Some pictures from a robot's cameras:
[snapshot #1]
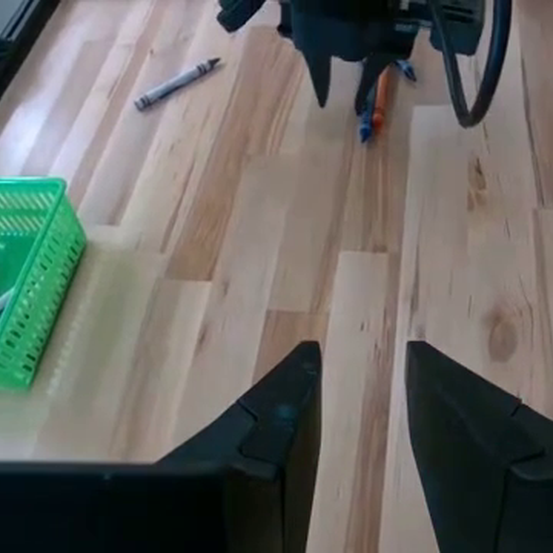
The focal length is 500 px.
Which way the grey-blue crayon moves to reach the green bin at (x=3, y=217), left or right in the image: left.
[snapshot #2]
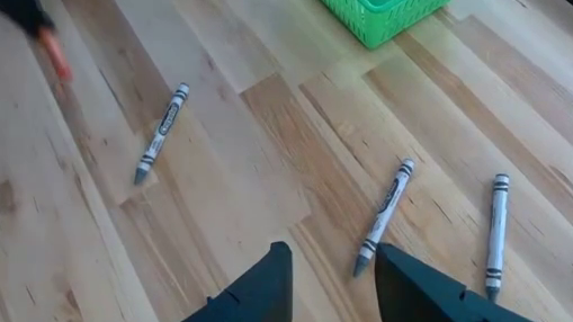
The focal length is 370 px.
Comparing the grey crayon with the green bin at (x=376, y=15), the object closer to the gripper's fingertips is the green bin.
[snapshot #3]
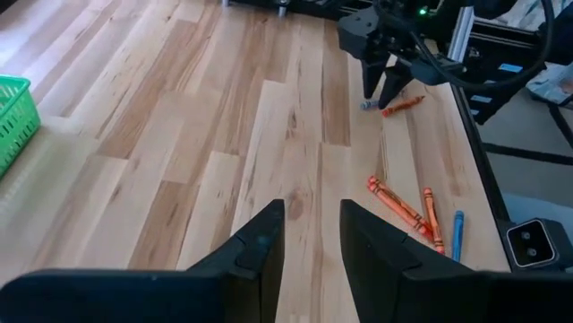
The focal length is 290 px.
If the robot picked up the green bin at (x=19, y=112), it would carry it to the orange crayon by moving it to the right in the frame.
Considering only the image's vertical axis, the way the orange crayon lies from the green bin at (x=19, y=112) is down.
